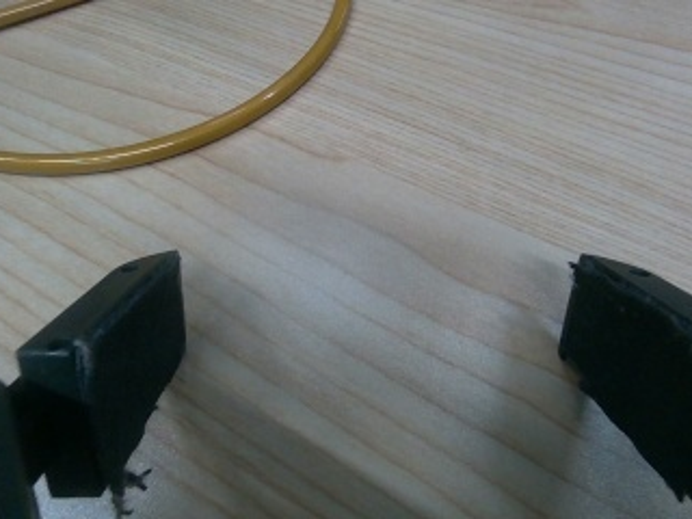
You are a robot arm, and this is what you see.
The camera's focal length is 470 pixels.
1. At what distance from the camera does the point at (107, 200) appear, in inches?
4.9 in
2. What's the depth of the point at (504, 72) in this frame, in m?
0.151 m
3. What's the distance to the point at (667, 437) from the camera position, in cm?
6.9 cm
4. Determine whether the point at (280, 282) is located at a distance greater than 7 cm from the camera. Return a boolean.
true
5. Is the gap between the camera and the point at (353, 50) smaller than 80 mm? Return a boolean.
false
